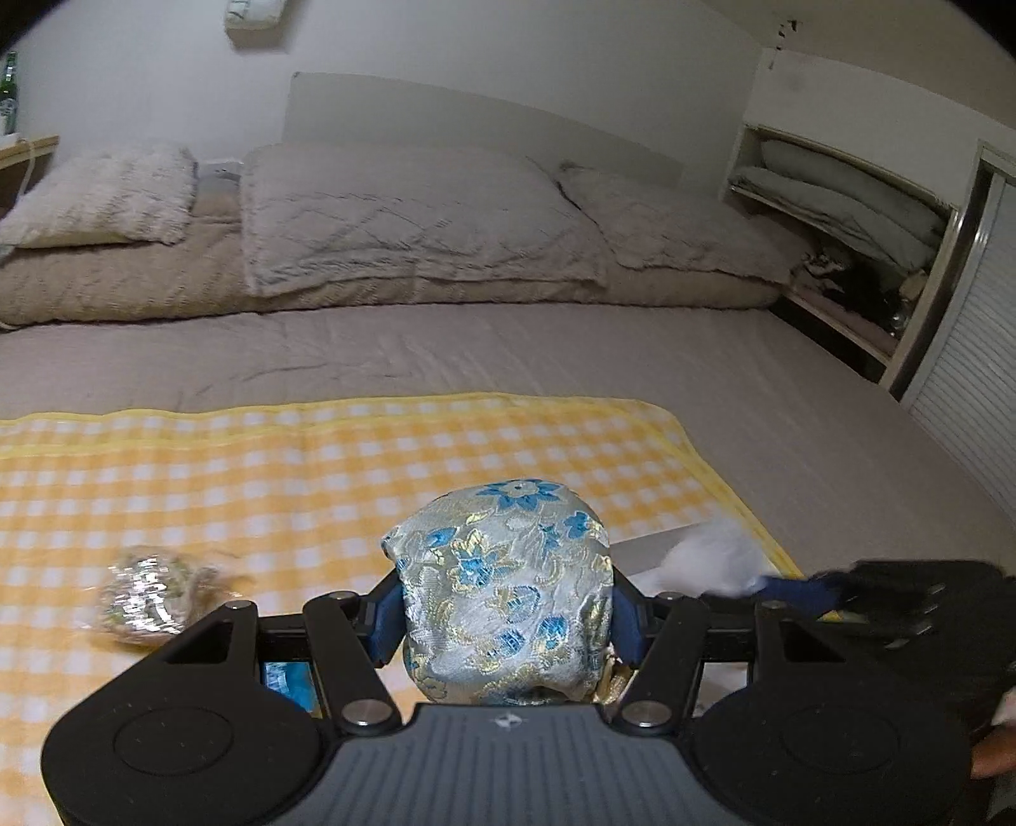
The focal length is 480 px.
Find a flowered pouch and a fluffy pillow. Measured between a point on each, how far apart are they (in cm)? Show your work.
Flowered pouch: pixel (506, 572), depth ≈ 11.9 cm
Fluffy pillow: pixel (150, 187), depth ≈ 49.8 cm
Offset in the image plane ≈ 73.7 cm
Depth offset = 49.8 - 11.9 = 37.9 cm
Straight-line distance = √(offset in the image plane² + depth offset²) = √(73.7² + 37.9²) = 82.9 cm
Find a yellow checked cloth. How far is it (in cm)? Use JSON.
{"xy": [298, 492], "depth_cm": 39.1}
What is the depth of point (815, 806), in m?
0.035
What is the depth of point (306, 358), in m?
0.559
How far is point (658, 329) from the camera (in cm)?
92.5
